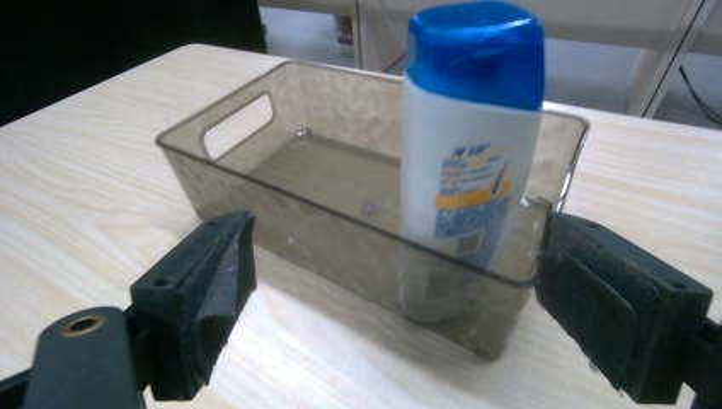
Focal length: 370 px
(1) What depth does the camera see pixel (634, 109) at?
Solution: It's about 54 in away.
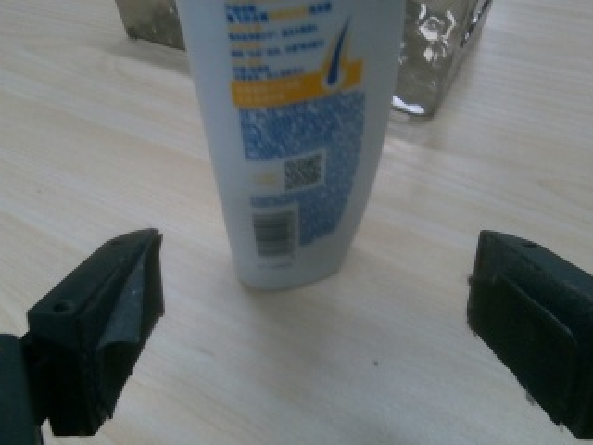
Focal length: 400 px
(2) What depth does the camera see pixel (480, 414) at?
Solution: It's about 6 in away.
